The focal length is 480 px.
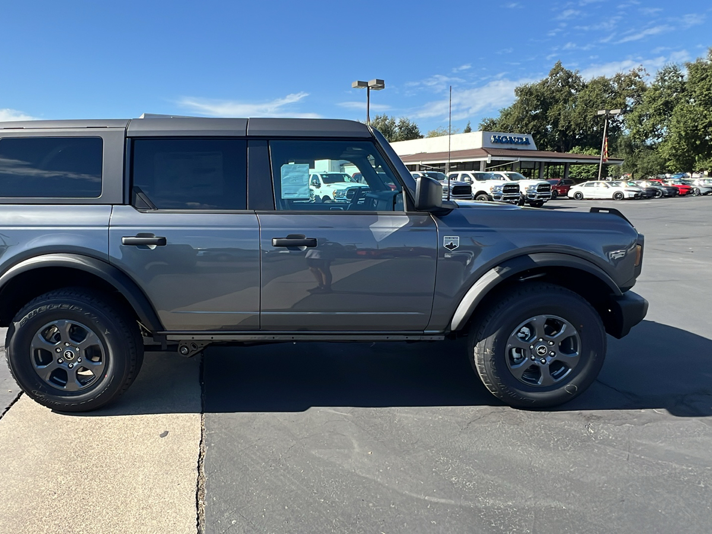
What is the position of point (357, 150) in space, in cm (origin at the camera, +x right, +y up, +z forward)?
(0, 80, 330)

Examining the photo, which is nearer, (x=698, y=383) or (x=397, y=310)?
(x=397, y=310)

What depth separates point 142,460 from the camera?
2645 mm

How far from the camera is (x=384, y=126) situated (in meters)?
70.1

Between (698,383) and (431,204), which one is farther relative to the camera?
(698,383)

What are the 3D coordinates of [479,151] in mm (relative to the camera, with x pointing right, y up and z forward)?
(9774, 9228, 39324)

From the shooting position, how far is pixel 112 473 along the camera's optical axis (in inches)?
98.9

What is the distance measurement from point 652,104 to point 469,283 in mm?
60474

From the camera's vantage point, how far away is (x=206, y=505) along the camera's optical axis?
2312mm

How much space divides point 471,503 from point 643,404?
184 centimetres

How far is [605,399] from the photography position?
3646 millimetres

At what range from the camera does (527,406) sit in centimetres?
341

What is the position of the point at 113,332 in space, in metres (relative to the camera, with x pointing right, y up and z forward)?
(-1.59, -0.43, 3.01)

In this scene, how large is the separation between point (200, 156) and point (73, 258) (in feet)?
3.46

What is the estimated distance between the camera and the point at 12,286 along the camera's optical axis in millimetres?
3087

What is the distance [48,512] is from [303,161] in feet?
8.11

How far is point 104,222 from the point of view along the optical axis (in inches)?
117

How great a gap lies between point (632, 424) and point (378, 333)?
1729 millimetres

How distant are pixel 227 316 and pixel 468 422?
5.73ft

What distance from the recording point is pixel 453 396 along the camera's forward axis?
3612 mm
